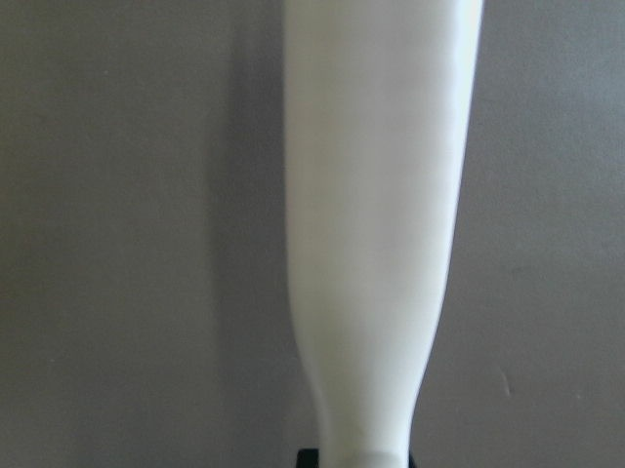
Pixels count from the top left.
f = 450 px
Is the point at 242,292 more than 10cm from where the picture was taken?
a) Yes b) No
a)
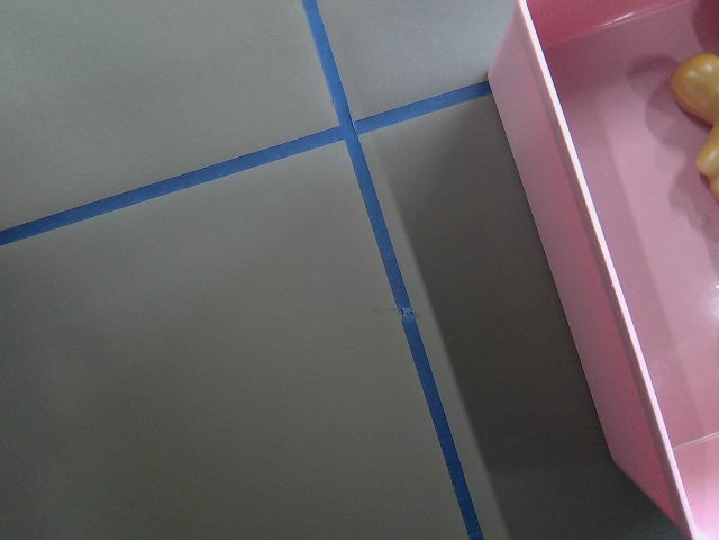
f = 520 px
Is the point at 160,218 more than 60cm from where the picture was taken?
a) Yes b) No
b)
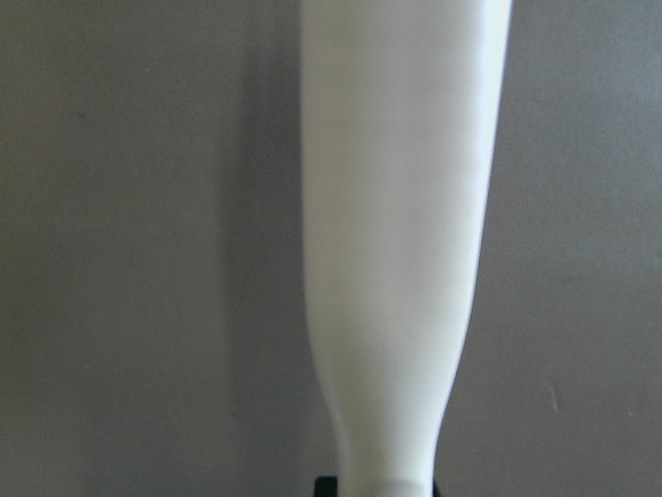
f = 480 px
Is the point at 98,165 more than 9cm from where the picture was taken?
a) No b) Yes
b)
